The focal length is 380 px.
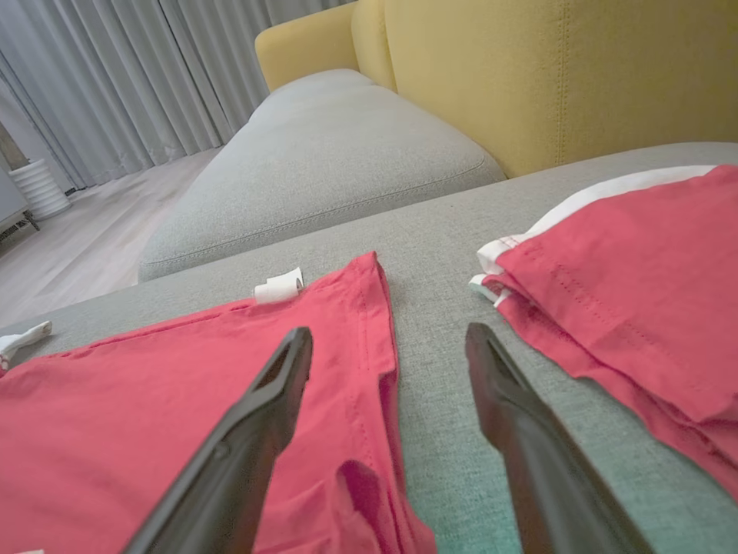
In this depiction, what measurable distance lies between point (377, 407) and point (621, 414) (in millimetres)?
89

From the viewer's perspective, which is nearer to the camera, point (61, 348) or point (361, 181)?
point (61, 348)

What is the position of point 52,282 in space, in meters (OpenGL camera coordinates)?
(-1.310, -0.025, -1.585)

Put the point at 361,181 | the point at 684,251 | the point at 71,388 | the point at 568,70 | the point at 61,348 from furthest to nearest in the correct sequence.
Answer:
the point at 361,181 > the point at 568,70 > the point at 61,348 > the point at 71,388 > the point at 684,251

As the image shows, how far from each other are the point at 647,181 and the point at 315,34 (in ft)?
8.549

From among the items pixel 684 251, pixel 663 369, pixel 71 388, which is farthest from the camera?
pixel 71 388

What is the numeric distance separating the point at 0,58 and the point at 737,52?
4.286m

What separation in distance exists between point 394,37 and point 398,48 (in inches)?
1.81

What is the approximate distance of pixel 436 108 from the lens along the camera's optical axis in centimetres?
89.4

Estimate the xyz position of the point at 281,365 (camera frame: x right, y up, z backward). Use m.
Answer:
(-0.021, -0.022, -0.092)

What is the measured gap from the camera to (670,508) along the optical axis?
3.99 inches

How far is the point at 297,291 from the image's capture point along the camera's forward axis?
0.749ft

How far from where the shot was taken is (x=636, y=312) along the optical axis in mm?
142

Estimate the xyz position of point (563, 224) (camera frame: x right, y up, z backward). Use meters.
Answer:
(0.094, 0.025, -0.182)

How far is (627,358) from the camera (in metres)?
0.136

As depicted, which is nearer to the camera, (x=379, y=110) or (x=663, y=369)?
(x=663, y=369)

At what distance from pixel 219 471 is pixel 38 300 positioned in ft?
6.148

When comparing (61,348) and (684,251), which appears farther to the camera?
(61,348)

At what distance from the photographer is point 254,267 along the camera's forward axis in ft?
1.032

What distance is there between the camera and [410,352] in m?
0.176

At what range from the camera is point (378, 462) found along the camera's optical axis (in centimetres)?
12.5

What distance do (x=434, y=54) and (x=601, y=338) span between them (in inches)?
32.65

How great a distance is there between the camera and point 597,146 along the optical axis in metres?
0.450
